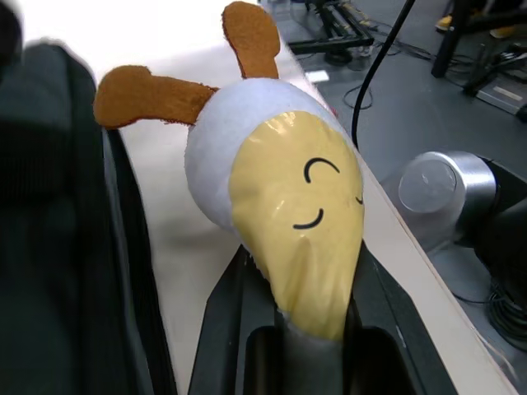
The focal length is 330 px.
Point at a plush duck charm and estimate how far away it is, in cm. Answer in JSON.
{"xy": [281, 184], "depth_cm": 6.7}
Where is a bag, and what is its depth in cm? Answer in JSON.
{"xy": [100, 281], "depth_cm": 10.7}
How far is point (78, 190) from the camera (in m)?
0.120
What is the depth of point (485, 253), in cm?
28.9
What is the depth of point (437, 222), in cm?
31.2
